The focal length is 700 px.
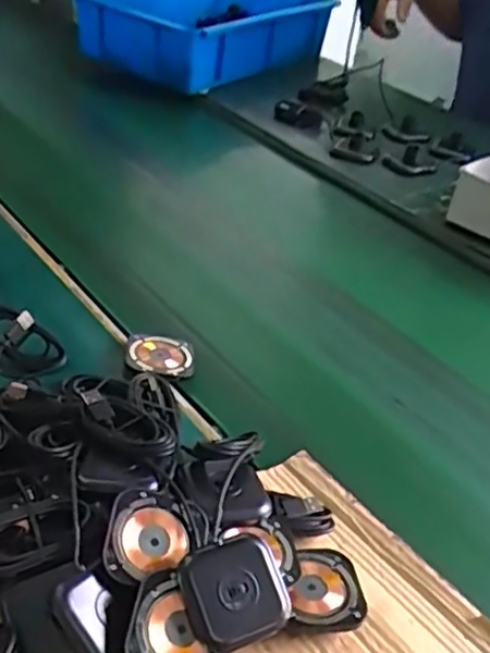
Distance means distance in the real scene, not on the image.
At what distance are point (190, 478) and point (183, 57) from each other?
818mm

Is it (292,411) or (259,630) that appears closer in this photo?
(259,630)

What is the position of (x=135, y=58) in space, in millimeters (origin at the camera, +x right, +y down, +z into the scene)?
(-180, -427, 1196)

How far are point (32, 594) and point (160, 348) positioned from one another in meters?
0.271

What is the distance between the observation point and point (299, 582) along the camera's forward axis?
0.416 m

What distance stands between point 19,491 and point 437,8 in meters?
1.205

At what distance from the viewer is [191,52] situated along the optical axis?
43.35 inches

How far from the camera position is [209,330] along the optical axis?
0.699 meters

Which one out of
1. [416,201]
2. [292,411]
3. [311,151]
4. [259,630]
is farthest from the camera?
[311,151]

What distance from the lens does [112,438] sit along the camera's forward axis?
0.448 metres

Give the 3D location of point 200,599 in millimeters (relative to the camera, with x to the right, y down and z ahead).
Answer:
(-24, 151, 370)

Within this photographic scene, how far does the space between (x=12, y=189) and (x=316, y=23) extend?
614mm

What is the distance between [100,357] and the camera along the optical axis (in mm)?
606

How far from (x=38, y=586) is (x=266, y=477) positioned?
0.611 feet

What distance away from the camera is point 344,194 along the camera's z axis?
0.941m

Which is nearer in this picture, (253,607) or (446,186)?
(253,607)

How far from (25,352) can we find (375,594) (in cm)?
34.3

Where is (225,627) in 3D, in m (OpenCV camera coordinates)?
(-0.010, 0.167, 0.368)

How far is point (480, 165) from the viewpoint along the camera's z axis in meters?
0.856

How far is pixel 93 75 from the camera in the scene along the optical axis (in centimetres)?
129.7

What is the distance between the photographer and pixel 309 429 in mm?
613

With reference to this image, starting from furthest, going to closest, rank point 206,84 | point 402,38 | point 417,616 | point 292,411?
point 402,38 → point 206,84 → point 292,411 → point 417,616

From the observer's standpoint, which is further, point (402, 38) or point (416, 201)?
point (402, 38)
